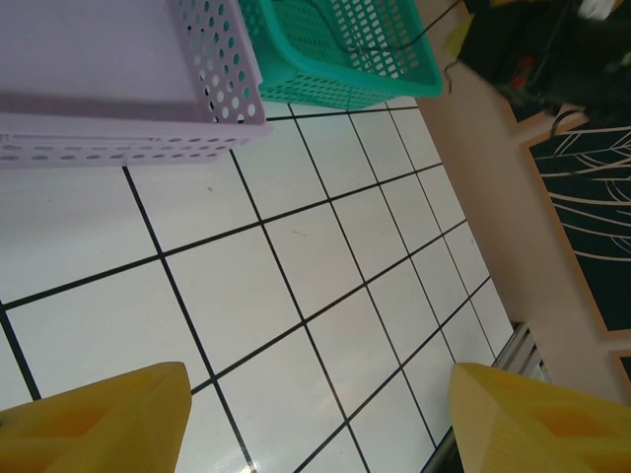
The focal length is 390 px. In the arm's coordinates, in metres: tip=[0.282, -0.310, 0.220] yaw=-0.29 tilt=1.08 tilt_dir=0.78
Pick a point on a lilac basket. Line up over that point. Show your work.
Lilac basket: pixel (114, 83)
Going straight down, the gripper lands at: (92, 399)
Error right in the picture ≈ -0.035 m, ignoring height (the point only appears right of the landing spot because of the viewpoint)
Error up in the picture ≈ 0.226 m
Picture right, in the arm's axes = (cos(yaw), sin(yaw)) = (cos(-0.29), sin(-0.29)) = (0.958, -0.286)
Picture up, in the arm's axes = (-sin(yaw), cos(yaw)) = (0.286, 0.958)
Move = error right · picture right + error up · picture up = -0.035 · (0.958, -0.286) + 0.226 · (0.286, 0.958) = (0.031, 0.227) m
New position = tip + move = (0.282, -0.310) + (0.031, 0.227) = (0.313, -0.083) m
Length of the move = √(0.031² + 0.227²) = 0.229 m
Lined up before the move (within 0.02 m)? 0.229 ≥ 0.02, so no
